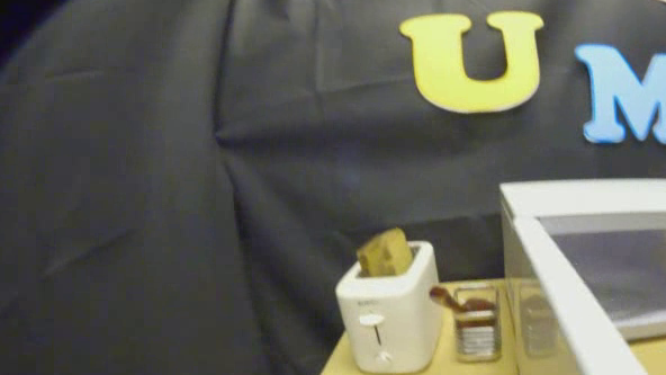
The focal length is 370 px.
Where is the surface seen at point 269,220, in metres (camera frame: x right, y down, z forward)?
(-0.159, 0.083, 0.889)

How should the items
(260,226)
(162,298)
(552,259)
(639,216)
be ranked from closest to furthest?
(552,259) → (639,216) → (162,298) → (260,226)

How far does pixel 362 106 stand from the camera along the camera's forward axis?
82.8cm

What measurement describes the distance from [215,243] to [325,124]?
0.394 meters

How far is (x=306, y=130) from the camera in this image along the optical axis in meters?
0.860

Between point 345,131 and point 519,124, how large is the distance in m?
0.398

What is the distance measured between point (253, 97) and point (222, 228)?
1.194 ft

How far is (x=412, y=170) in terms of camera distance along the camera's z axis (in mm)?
806

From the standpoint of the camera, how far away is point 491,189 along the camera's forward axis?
30.10 inches

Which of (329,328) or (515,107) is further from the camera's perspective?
(329,328)

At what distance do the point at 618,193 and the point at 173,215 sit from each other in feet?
2.798

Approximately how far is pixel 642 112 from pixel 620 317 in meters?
0.632

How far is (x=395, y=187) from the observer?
81.7 centimetres

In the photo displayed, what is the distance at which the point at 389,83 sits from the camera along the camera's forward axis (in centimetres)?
81.3

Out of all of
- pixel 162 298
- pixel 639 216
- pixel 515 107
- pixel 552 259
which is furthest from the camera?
pixel 515 107

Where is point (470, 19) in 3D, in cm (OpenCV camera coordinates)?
(28.3, -50.5, 78.5)

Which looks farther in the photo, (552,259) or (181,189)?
(181,189)

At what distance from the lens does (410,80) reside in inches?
31.60

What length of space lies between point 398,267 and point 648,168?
28.56 inches

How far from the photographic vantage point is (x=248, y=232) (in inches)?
35.16

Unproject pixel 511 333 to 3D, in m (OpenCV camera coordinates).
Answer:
(0.297, 0.280, 0.506)

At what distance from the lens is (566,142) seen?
28.41 inches

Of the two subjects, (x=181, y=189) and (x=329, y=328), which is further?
(x=329, y=328)
